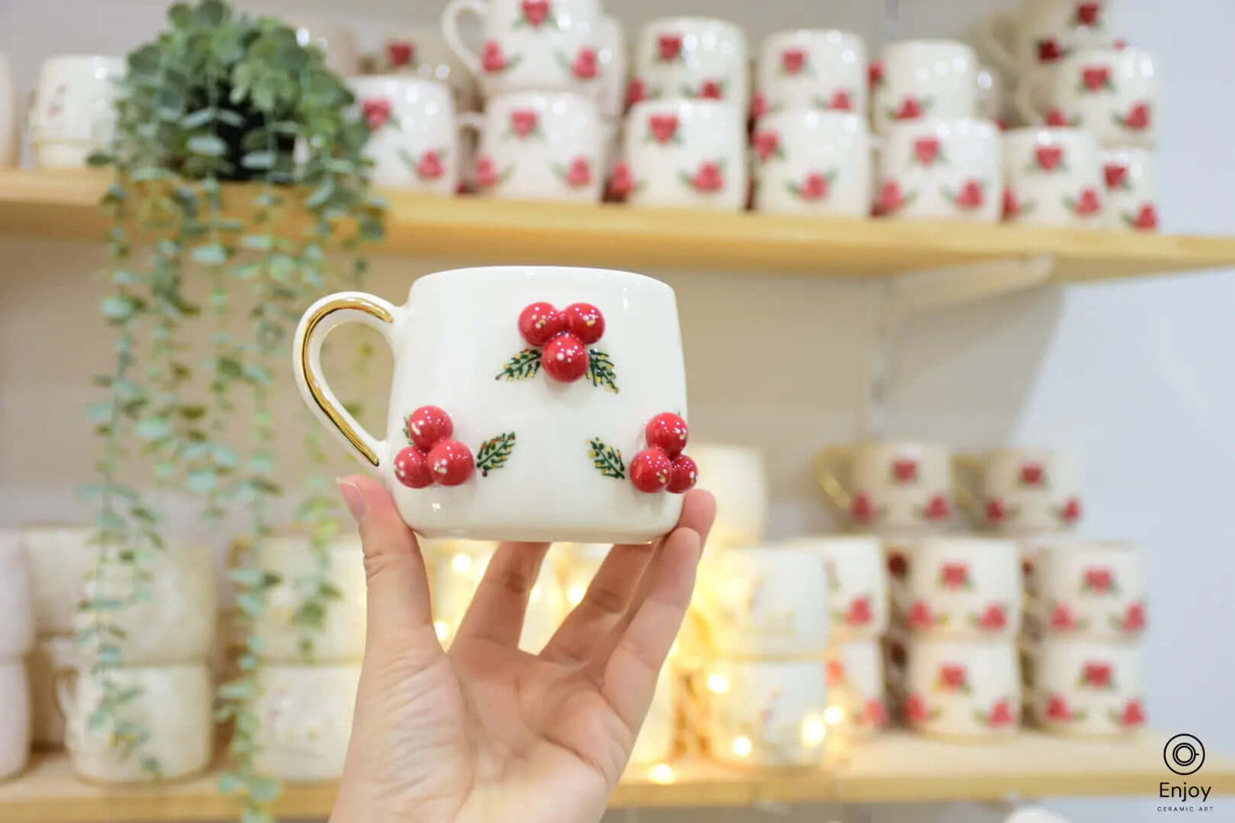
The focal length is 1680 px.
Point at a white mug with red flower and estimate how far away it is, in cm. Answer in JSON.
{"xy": [519, 403], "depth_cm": 51.5}
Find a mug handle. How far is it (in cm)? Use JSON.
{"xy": [313, 365], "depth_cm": 54.7}
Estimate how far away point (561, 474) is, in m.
0.514
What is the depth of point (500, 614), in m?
0.633
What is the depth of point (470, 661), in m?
0.618
